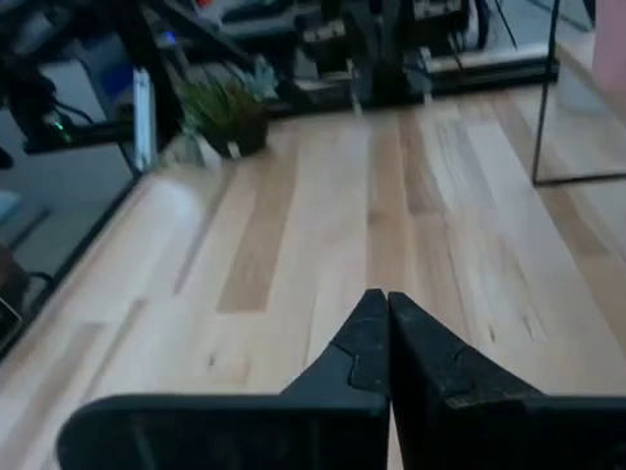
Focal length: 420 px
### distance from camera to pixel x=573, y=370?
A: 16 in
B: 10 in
B

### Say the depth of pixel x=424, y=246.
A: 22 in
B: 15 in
B

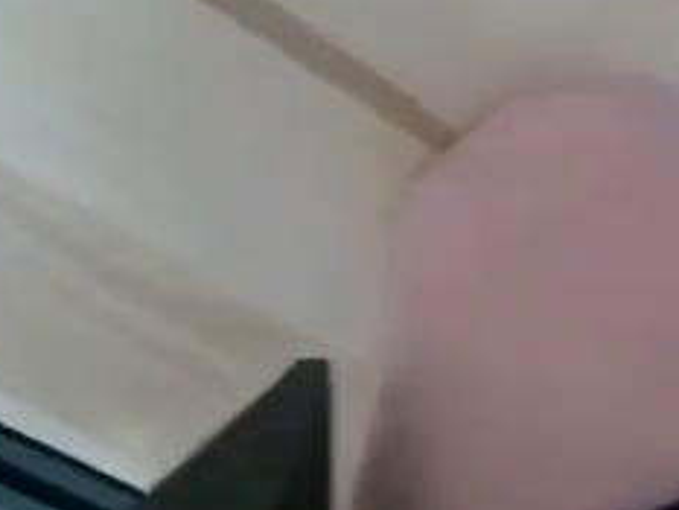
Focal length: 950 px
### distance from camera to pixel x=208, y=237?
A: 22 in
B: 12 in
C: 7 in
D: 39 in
C

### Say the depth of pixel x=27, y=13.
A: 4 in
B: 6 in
B

